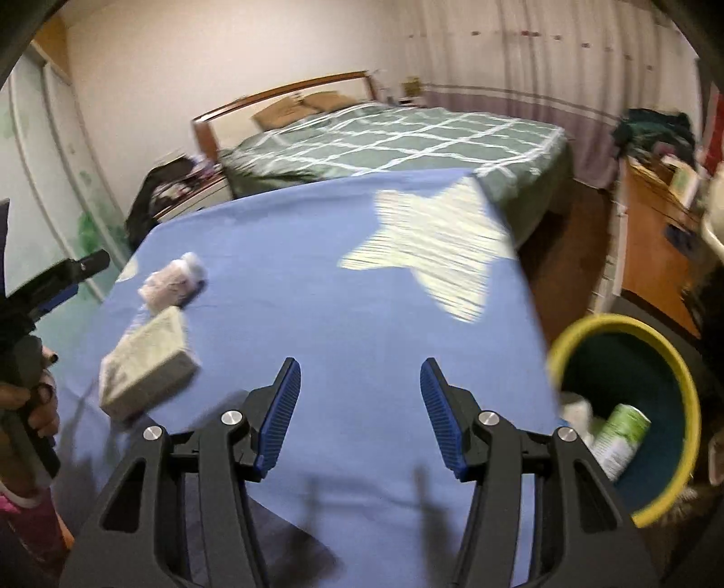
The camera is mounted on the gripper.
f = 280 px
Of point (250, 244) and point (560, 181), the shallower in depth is point (250, 244).
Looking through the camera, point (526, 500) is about 104 mm away.
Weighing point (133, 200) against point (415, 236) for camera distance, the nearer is point (415, 236).
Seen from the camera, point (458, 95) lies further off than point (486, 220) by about 2068 mm.
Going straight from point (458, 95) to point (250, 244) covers 3216 mm.
